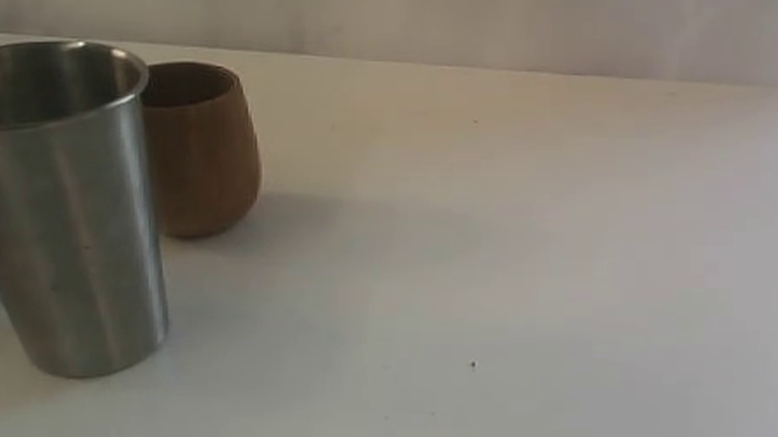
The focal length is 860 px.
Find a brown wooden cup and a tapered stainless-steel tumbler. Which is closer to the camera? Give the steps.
Brown wooden cup: at (203, 149), depth ~ 42.4 cm
Tapered stainless-steel tumbler: at (32, 126), depth ~ 29.1 cm
Compare the depths: 29.1 < 42.4
Closer: tapered stainless-steel tumbler
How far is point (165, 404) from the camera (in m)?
0.353
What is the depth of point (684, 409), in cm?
36.2
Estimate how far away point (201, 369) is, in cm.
37.3
